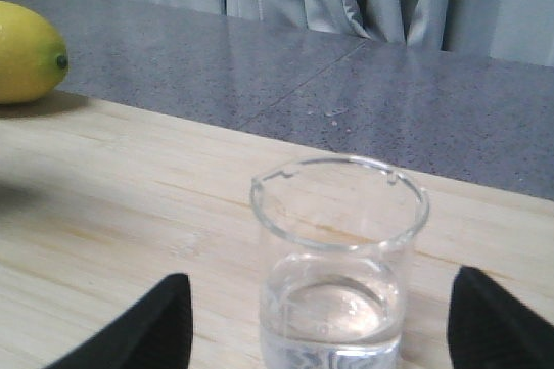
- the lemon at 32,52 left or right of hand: left
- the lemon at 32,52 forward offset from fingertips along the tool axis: 20.6cm
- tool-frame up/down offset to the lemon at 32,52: 3.1cm up
